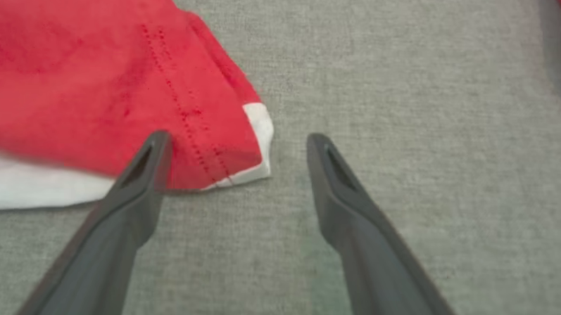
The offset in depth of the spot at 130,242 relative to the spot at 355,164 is -4.6 centimetres.
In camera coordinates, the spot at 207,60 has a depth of 12.4 centimetres.
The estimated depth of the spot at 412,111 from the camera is 13.3 centimetres.
